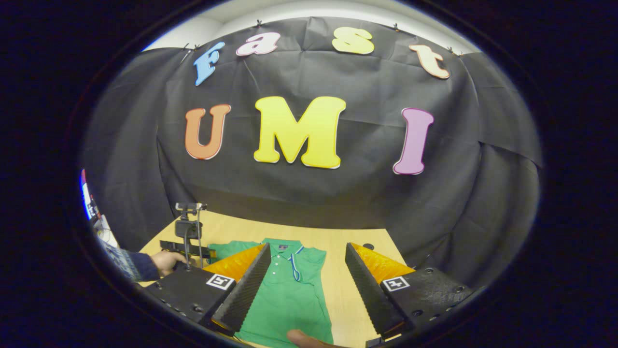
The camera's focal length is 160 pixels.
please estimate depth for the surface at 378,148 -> Maybe 21.4 in.
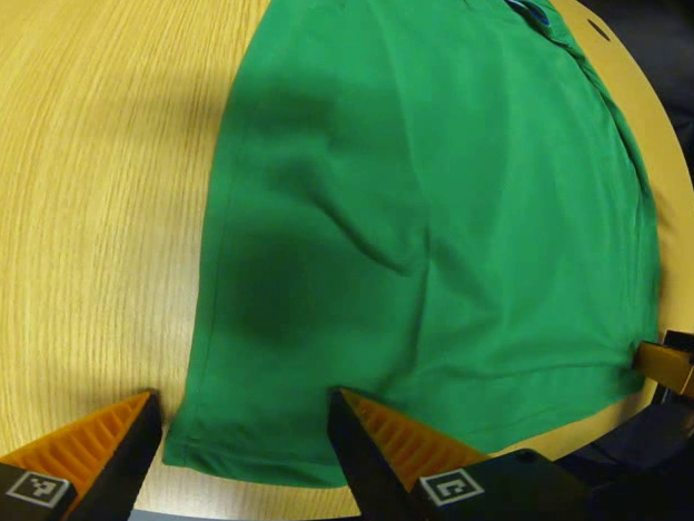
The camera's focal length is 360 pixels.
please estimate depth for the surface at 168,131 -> Maybe 6.1 in.
